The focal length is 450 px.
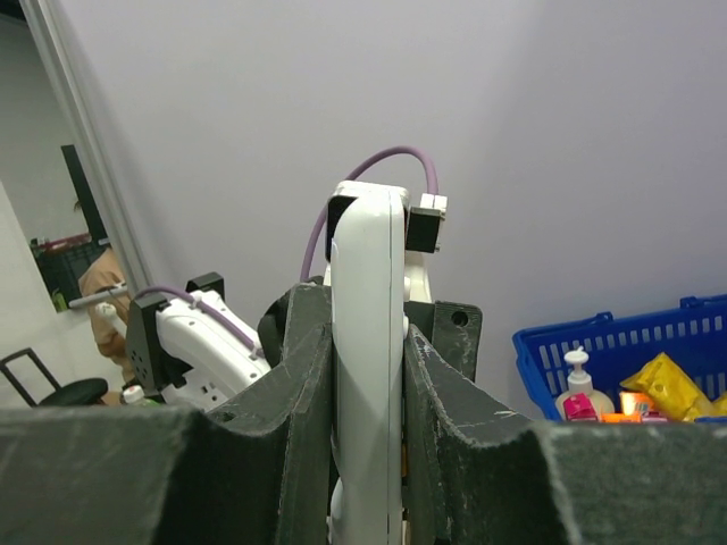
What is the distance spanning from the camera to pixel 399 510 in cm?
11.8

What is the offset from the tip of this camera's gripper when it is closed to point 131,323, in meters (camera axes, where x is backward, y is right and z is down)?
(-0.296, -0.241, 0.026)

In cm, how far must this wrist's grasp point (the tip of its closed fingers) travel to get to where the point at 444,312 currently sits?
6.9

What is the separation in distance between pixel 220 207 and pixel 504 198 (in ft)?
1.505

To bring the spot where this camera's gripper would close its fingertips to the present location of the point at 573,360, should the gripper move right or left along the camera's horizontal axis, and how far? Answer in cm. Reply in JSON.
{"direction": "right", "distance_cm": 27.2}

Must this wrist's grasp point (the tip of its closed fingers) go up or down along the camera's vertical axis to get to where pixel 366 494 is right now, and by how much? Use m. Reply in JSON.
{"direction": "down", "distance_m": 0.040}

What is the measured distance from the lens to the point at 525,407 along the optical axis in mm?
735

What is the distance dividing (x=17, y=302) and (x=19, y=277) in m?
0.163

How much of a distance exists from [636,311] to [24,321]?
3150 mm

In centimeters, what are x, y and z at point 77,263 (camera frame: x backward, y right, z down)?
(-303.9, -202.5, -10.6)

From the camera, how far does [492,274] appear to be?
0.692 metres

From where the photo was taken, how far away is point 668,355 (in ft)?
2.139

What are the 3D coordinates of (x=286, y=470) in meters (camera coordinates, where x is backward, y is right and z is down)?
(-0.062, -0.012, 0.027)

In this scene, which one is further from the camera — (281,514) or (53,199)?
(53,199)

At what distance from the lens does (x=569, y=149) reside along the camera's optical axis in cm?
63.5

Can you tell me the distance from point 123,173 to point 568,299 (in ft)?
2.495

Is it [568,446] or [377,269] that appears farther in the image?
[377,269]

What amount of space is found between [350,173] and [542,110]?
0.957 feet

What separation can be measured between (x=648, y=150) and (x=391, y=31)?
40.2 centimetres

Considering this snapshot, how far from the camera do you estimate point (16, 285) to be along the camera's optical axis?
2638 millimetres

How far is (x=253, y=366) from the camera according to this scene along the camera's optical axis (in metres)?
0.378

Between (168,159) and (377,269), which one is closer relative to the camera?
(377,269)

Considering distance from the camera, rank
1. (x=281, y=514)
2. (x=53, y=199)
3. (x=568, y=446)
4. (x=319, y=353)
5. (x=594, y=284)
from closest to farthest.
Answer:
(x=568, y=446) < (x=281, y=514) < (x=319, y=353) < (x=594, y=284) < (x=53, y=199)

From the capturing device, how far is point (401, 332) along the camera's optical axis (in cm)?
11.7

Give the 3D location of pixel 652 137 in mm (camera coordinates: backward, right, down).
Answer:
(-618, 392, -198)

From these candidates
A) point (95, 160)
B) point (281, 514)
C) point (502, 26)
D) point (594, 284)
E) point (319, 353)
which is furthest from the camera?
point (95, 160)

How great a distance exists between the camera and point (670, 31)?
1.910 ft
